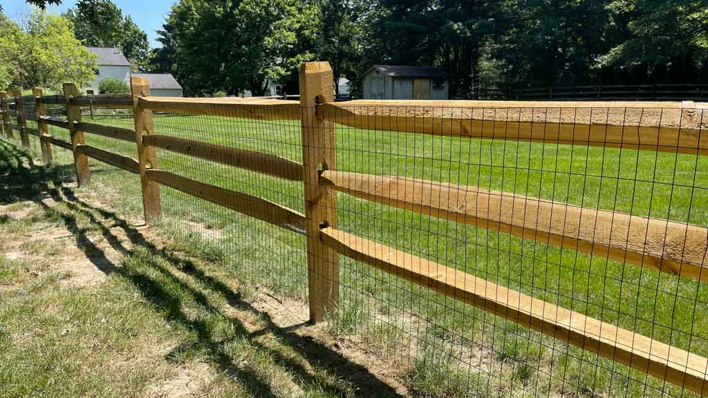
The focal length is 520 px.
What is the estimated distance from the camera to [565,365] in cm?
279

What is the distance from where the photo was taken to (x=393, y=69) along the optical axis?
41.6 meters

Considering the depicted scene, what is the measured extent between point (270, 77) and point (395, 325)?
38345 millimetres

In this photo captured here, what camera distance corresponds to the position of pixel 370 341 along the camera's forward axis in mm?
3434

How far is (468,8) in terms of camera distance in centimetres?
4375

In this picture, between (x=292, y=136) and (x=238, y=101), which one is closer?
(x=238, y=101)

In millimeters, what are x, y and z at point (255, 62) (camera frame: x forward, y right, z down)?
(39094, -7359, -10199)

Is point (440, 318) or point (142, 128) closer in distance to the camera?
point (440, 318)

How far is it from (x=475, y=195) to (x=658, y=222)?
839 mm

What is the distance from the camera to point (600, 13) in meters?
34.2

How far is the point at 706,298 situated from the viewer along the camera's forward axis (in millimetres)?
3863

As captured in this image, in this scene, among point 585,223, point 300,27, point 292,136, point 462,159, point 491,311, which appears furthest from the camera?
point 300,27

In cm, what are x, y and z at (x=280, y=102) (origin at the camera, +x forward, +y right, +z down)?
(387, -54, -71)

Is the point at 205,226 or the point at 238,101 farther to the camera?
the point at 205,226

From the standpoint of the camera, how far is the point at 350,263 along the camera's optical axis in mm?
4695

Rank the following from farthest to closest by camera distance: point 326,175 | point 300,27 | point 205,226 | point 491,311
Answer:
point 300,27, point 205,226, point 326,175, point 491,311

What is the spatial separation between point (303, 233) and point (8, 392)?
1969 mm

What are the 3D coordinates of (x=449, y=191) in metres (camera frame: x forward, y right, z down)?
(2.70, 0.49, -0.04)

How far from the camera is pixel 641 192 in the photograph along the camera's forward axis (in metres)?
7.18

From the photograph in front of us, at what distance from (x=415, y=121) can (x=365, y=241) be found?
938 millimetres

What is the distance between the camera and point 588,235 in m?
2.18

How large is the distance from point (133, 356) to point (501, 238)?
11.8 feet

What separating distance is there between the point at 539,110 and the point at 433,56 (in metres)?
47.3
